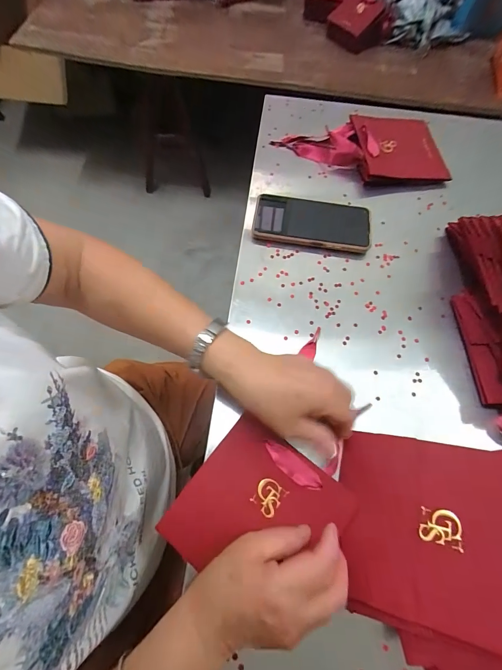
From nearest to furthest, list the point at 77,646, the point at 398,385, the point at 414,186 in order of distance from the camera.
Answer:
the point at 77,646 < the point at 398,385 < the point at 414,186

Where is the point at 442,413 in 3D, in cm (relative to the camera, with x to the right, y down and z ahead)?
(21.8, 9.0, 35.9)

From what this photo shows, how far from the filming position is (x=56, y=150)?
1.846 meters

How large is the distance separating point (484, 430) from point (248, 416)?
266 millimetres

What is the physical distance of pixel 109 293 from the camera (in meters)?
0.286

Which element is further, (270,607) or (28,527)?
(270,607)

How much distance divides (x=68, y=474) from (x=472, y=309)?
460mm

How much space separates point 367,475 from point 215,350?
0.192m

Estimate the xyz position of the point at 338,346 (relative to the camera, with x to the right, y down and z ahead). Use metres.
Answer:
(0.106, 0.014, 0.384)

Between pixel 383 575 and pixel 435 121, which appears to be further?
pixel 435 121

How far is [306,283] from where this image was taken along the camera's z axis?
0.417 m

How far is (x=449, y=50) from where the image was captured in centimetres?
117.9

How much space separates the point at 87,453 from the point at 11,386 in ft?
0.294

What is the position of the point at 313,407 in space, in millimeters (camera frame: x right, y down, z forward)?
(54, 64, 275)

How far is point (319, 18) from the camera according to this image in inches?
46.69

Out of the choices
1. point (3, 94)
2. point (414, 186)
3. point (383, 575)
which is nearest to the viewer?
point (383, 575)

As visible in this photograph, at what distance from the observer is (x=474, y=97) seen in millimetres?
1095

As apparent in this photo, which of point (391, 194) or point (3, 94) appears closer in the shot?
point (391, 194)

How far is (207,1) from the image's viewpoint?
4.021 ft

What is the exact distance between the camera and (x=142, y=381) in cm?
50.2

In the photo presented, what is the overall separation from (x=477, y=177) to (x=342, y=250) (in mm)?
457

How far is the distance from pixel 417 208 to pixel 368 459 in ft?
1.249

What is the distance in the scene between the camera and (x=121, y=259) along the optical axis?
294 mm
